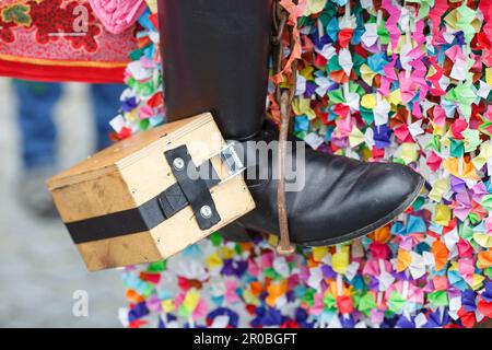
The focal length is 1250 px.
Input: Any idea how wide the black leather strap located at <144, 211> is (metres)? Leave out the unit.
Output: 0.03
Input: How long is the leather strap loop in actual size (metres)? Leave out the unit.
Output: 0.11
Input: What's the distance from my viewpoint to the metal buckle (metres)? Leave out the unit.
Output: 1.54
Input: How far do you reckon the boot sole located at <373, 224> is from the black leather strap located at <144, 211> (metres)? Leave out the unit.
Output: 0.29
